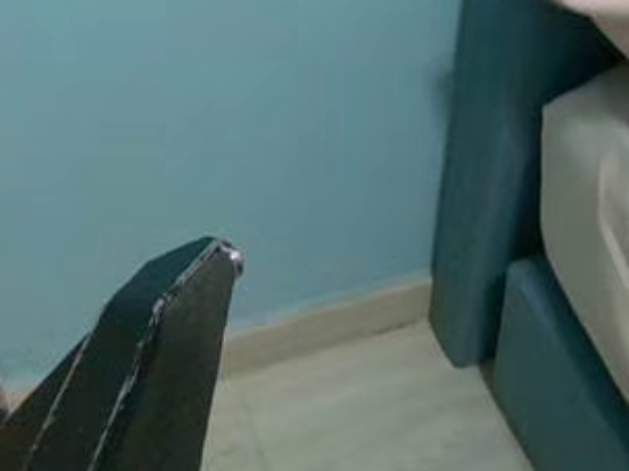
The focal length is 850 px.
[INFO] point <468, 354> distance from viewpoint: 101 cm
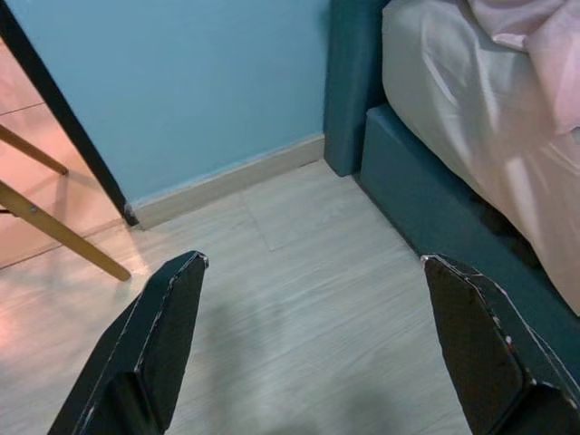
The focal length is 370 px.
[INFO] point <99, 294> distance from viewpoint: 77 cm
